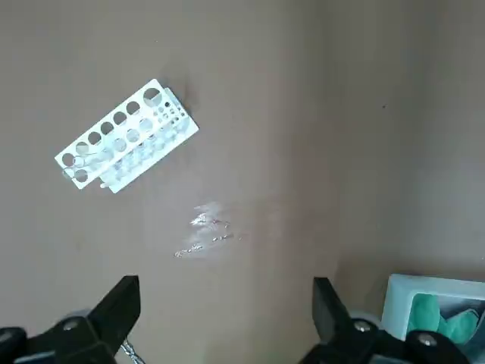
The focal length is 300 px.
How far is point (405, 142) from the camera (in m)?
0.582
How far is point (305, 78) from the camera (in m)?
0.562
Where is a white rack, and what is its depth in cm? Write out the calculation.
Location: (125, 136)
Endpoints: (74, 184), (179, 101)
Size in pixels = sqrt((179 - 74)^2 + (184 - 101)^2) = 134 px
Actual size ≈ 23.8 cm
Distance = focal length * actual size / size in pixels = 300 * 23.8 / 134 = 53.3 cm
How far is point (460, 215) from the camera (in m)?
0.608
